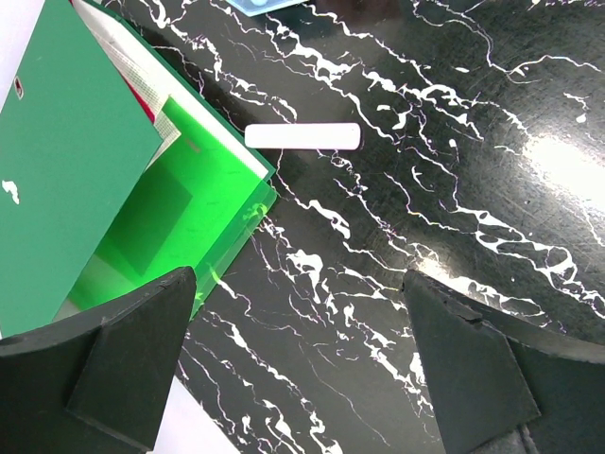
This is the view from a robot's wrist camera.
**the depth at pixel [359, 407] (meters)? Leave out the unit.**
0.366

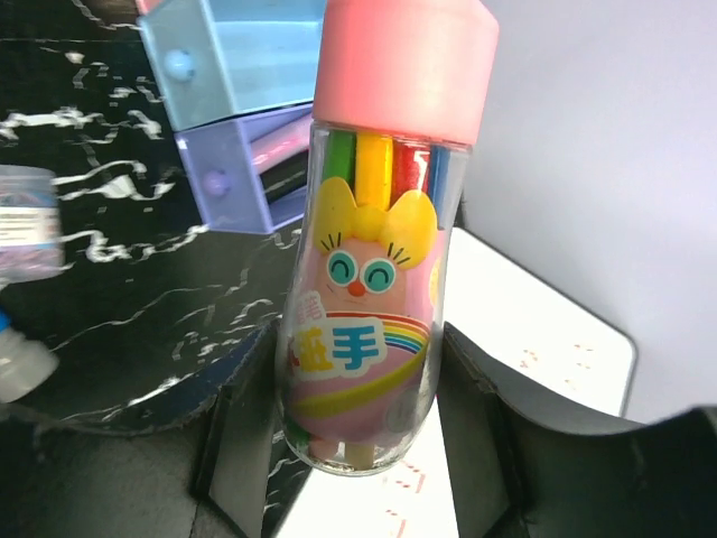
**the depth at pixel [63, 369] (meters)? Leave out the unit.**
0.269

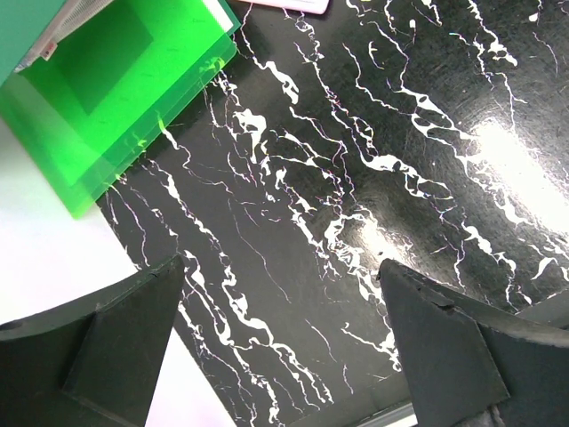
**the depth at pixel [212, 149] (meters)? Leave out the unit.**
0.384

